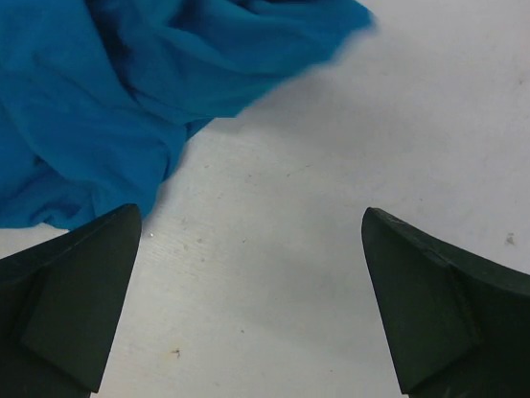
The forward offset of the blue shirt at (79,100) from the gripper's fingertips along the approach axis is 6 in.
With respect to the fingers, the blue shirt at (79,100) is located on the left.
